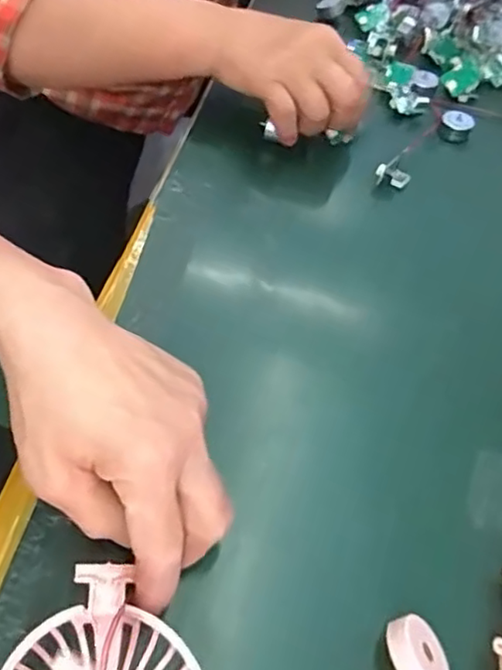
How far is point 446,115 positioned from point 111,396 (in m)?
0.372

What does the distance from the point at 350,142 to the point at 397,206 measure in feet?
0.205

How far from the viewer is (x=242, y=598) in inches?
12.94

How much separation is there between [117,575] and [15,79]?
38.1 centimetres

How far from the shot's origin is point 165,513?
259 millimetres

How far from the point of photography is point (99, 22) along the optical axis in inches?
17.23

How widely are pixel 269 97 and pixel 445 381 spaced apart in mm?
220

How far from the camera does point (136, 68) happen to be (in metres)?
0.458

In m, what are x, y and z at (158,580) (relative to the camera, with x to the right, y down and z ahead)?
(-0.041, 0.099, 0.272)

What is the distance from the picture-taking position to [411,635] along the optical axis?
0.298 meters

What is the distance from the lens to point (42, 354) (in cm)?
26.0

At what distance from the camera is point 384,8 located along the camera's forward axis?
21.95 inches

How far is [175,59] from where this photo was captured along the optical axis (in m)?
0.449

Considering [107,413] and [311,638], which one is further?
[311,638]

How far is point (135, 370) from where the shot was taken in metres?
0.273

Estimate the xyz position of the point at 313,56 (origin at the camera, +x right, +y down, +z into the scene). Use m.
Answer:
(0.043, -0.196, 0.420)

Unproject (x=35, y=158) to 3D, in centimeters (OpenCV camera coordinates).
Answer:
(-36.3, -29.6, 97.2)

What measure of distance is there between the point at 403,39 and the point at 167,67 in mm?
228

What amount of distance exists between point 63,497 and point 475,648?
19.7 cm
